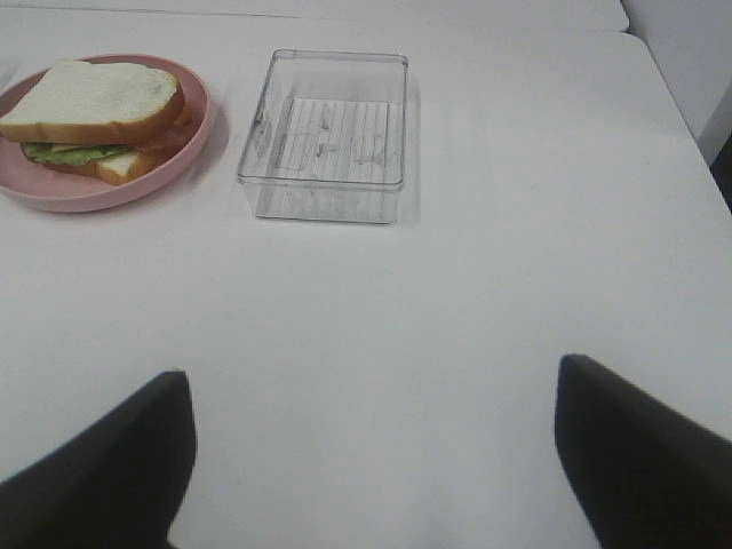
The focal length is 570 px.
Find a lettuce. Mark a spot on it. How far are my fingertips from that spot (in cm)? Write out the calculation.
Where the fingertips would meet: pixel (367, 401), depth ≈ 12.0 cm
Lettuce: pixel (37, 151), depth ≈ 49.4 cm
Forward = object depth - fingertip depth = 49.4 - 12.0 = 37.4 cm
Right of the fingertips ≈ -28.2 cm
Down from the fingertips ≈ -11.8 cm
Total distance = sqrt(forward^2 + right^2 + down^2) = sqrt(37.4^2 + (-28.2)^2 + (-11.8)^2) = 48.3 cm
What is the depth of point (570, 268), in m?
0.45
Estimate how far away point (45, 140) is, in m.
0.49
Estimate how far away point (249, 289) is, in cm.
43.4
